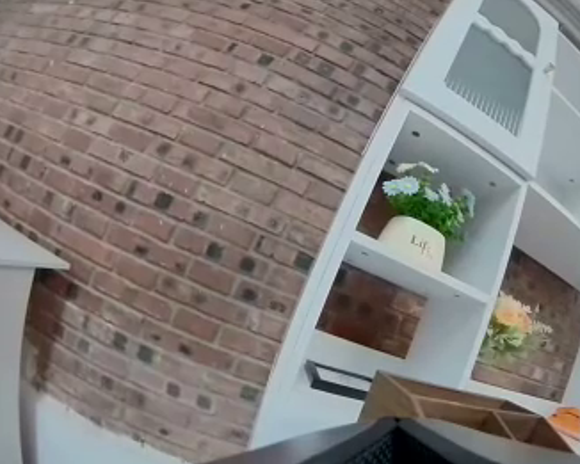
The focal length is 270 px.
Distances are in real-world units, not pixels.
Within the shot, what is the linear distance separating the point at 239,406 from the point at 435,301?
552 millimetres

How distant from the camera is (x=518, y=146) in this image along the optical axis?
15.05 inches

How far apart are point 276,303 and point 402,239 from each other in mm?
372

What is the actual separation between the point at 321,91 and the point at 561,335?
1.22 metres

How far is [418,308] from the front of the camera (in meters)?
0.65

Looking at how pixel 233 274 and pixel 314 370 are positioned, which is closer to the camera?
pixel 314 370

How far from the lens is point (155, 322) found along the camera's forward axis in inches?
26.13

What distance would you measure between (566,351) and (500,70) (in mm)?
1051

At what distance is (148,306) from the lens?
671mm

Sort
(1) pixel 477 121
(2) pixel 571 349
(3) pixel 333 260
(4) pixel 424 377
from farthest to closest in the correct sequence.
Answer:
(2) pixel 571 349 → (4) pixel 424 377 → (1) pixel 477 121 → (3) pixel 333 260

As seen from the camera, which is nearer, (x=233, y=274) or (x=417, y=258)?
(x=417, y=258)

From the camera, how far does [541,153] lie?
0.60 meters

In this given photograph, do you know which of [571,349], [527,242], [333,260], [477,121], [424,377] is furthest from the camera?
[571,349]

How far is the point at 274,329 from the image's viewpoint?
2.143 ft

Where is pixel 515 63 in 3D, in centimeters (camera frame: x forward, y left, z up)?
(43.2, -44.9, 41.9)

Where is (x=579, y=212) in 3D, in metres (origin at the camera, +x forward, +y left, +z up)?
(0.534, -0.878, 0.119)

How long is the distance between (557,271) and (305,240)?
0.80 metres

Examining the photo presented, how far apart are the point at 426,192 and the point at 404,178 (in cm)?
4.6

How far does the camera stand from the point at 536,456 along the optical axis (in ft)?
0.10

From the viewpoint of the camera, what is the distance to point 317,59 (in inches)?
31.11

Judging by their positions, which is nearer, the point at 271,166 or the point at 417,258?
the point at 417,258

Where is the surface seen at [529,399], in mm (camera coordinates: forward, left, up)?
(491, -702, -508)

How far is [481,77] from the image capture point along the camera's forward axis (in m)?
0.42
